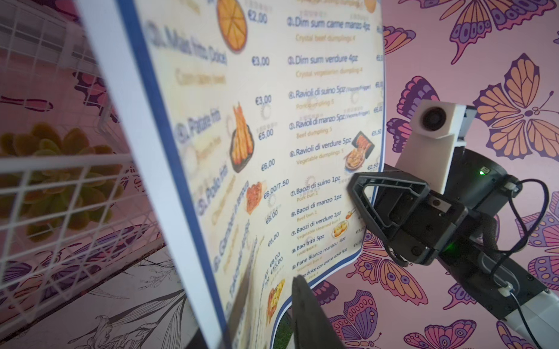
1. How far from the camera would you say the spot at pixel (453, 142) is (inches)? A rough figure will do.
8 in
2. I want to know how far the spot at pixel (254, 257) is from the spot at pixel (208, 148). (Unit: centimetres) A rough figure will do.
7 cm
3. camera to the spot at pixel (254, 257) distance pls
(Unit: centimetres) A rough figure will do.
11 cm
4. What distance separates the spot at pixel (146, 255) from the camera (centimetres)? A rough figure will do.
48 cm
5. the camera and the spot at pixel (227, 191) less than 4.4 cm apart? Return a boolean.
False
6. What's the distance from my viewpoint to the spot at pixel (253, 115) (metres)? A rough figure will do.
0.10 m
